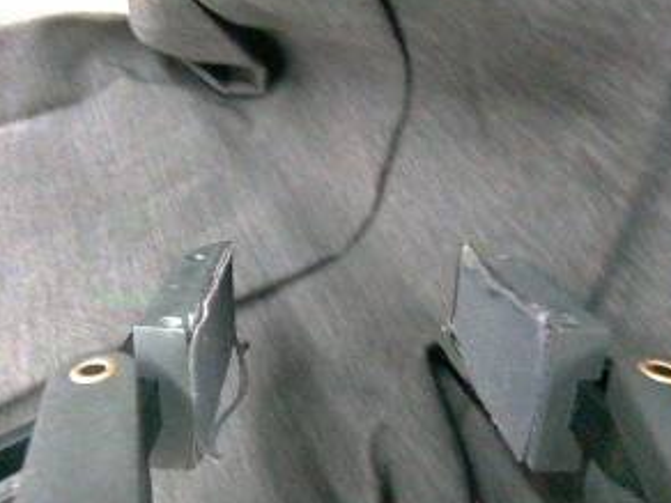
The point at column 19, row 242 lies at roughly 0.16 metres from the camera.
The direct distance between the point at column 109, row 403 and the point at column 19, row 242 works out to 0.12 metres.
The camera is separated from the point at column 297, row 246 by 0.16 metres.
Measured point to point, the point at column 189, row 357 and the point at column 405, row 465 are 0.08 metres apart.
